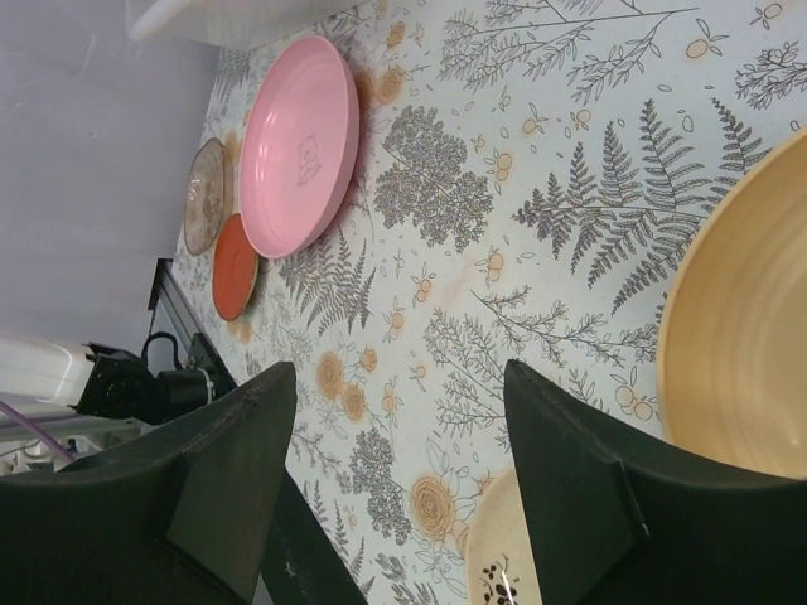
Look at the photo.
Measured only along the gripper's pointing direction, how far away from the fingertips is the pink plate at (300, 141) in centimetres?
34.3
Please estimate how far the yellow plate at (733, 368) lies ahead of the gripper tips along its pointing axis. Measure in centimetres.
2.5
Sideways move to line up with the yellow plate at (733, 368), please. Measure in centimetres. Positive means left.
-13.0
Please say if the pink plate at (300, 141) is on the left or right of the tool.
left
